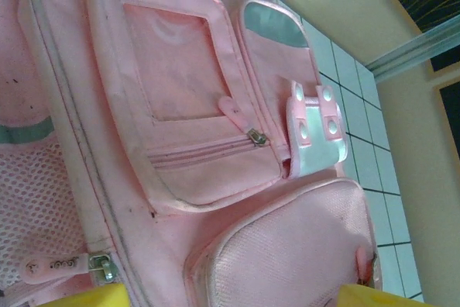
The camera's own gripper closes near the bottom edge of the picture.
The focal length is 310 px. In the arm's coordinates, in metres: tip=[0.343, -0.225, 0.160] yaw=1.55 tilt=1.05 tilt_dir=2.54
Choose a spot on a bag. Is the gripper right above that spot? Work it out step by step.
Bag: pixel (186, 112)
Going straight down, the gripper lands at: (129, 299)
Gap right in the image ≈ 0.026 m
Gap up in the image ≈ 0.112 m
Image right, in the arm's axes = (cos(yaw), sin(yaw)) = (cos(1.55), sin(1.55)) = (0.021, 1.000)
Image up, in the arm's axes = (-sin(yaw), cos(yaw)) = (-1.000, 0.021)
Move = gap right × image right + gap up × image up = 0.026 × (0.021, 1.000) + 0.112 × (-1.000, 0.021) = (-0.111, 0.028) m
New position = tip + move = (0.343, -0.225) + (-0.111, 0.028) = (0.232, -0.197) m
Distance to move = √((-0.111)² + 0.028²) = 0.114 m
Lined up (within 0.02 m)? 0.114 ≥ 0.02, so no
